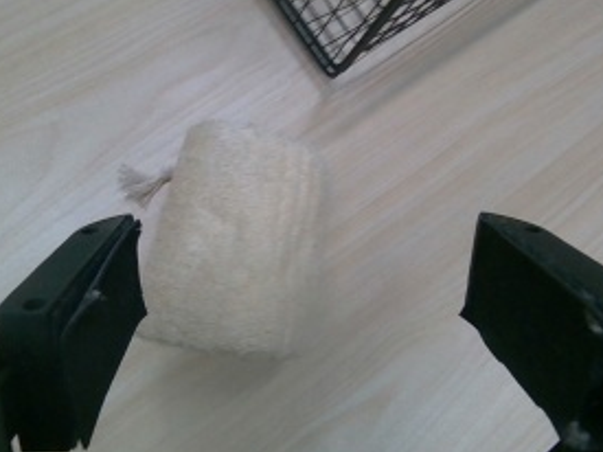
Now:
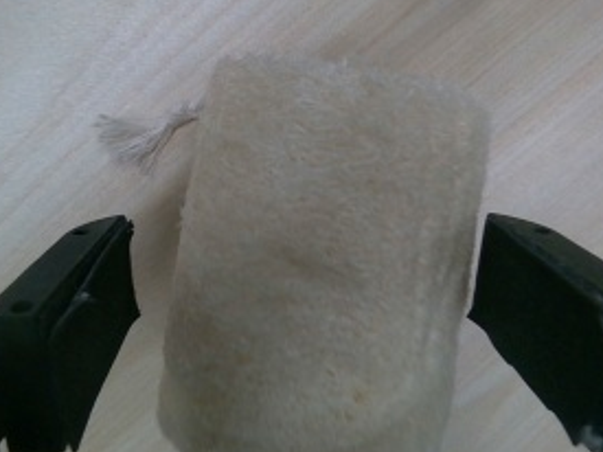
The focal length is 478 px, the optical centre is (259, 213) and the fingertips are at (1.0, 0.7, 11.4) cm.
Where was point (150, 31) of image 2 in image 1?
[157, 128]
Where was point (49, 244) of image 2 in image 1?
[60, 243]
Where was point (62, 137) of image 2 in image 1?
[96, 179]
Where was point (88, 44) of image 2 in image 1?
[122, 131]
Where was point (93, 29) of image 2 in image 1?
[126, 124]
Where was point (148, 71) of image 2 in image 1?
[153, 148]
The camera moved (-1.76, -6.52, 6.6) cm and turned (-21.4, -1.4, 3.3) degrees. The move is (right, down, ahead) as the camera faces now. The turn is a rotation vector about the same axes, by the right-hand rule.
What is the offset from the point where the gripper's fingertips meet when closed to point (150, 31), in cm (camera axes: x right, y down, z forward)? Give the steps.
In image 1: (157, 128)
Lens distortion: small
With the camera's turn undone = (157, 128) rotated by (21.4, 1.4, -3.3) degrees = (144, -71)
Disparity in y = -71 - 31 = -102 px
Pixels from centre = -71 - 213 = -284 px
Depth = (focal length × move down - pixels from centre × move ahead) / disparity = (478 × (-6.52) - (-284) × 6.6) / (-102) = (-3116.56 - (-1874.4)) / (-102) = -1242.16 / (-102) = 12.2 cm
Right of the camera = (x - centre x) × depth / focal length = (150 - 259) × 12.2 / 478 = -2.8 cm
Down from the camera = (y - centre y) × depth / focal length = (31 - 213) × 12.2 / 478 = -4.6 cm
From the fingertips = (right, down, depth) - fingertips = (-2.8, -4.6, 12.2) - (1.0, 0.7, 11.4) = (-3.8, -5.3, 0.8) cm
Between the fingers? no
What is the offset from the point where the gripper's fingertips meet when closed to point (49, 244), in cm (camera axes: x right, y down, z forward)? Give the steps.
In image 1: (60, 243)
Lens distortion: small
With the camera's turn undone = (60, 243) rotated by (21.4, 1.4, -3.3) degrees = (62, 72)
Disparity in y = 72 - 244 = -172 px
Pixels from centre = 72 - 213 = -141 px
Depth = (focal length × move down - pixels from centre × move ahead) / disparity = (478 × (-6.52) - (-141) × 6.6) / (-172) = (-3116.56 - (-930.6)) / (-172) = -2185.96 / (-172) = 12.7 cm
Right of the camera = (x - centre x) × depth / focal length = (49 - 259) × 12.7 / 478 = -5.6 cm
Down from the camera = (y - centre y) × depth / focal length = (244 - 213) × 12.7 / 478 = 0.8 cm
From the fingertips = (right, down, depth) - fingertips = (-5.6, 0.8, 12.7) - (1.0, 0.7, 11.4) = (-6.6, 0.1, 1.3) cm
Between the fingers? no
